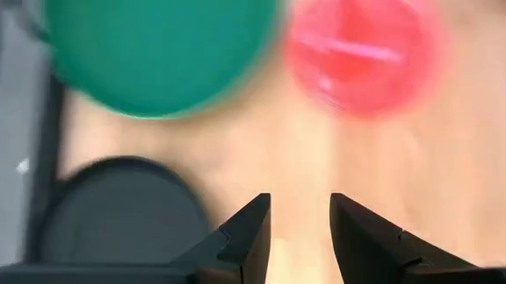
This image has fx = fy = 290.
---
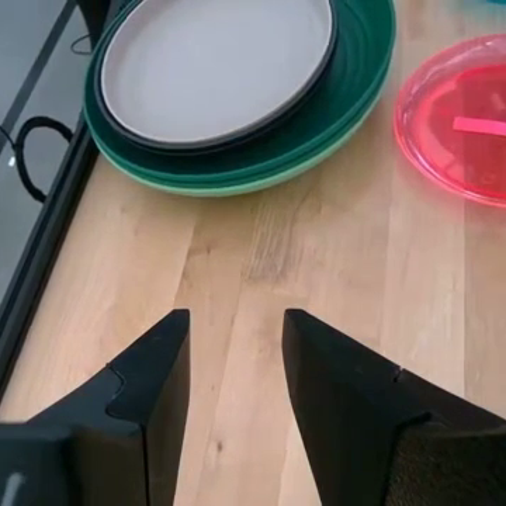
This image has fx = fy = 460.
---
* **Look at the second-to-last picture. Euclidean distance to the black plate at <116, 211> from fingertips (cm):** 27.5
